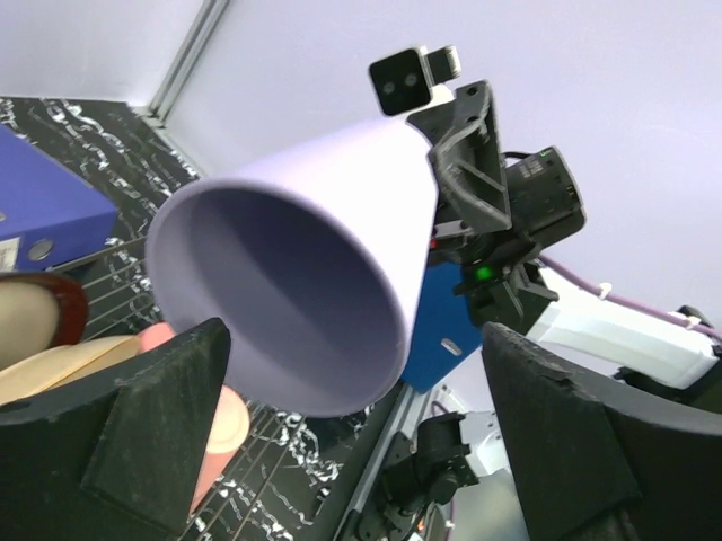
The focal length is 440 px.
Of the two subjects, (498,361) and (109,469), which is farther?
(498,361)

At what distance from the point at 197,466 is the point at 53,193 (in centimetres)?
47.8

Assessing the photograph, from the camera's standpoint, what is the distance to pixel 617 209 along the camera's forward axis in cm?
68.4

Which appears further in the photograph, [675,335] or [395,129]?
[675,335]

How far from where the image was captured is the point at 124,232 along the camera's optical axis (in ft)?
1.967

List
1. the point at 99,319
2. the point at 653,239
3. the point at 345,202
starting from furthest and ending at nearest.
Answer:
the point at 653,239, the point at 99,319, the point at 345,202

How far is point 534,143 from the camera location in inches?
27.28

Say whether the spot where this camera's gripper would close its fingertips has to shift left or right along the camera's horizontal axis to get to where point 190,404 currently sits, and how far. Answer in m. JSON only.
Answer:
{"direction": "left", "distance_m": 0.044}

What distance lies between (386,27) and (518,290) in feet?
1.761

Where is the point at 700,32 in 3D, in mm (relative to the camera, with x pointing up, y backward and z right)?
(325, -584, 452)

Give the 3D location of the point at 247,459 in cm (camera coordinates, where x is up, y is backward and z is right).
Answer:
(-21.2, -50.2, -13.2)

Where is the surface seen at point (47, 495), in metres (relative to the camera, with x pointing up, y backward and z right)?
(-0.032, -0.064, -0.046)

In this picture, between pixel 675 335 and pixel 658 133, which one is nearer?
pixel 675 335

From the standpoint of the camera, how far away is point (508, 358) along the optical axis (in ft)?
0.418

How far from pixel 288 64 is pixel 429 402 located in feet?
2.177

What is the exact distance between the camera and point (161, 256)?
13.4cm

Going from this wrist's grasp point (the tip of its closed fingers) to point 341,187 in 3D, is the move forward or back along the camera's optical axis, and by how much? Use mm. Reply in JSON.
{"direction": "back", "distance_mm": 27}

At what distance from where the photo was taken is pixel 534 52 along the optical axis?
0.652 m

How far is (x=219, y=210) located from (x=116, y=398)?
0.078m

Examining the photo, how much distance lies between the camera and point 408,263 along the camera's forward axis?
0.129 m

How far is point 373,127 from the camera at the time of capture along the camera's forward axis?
7.97 inches

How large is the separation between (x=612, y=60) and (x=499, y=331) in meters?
0.665

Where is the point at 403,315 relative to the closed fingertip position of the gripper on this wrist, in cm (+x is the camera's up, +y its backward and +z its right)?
(0.9, 3.4, 1.3)

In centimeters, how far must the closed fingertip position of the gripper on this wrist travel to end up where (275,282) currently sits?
4.4

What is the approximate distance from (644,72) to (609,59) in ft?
0.169

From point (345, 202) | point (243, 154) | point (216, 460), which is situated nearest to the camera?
point (345, 202)

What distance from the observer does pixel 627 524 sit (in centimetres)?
7.3
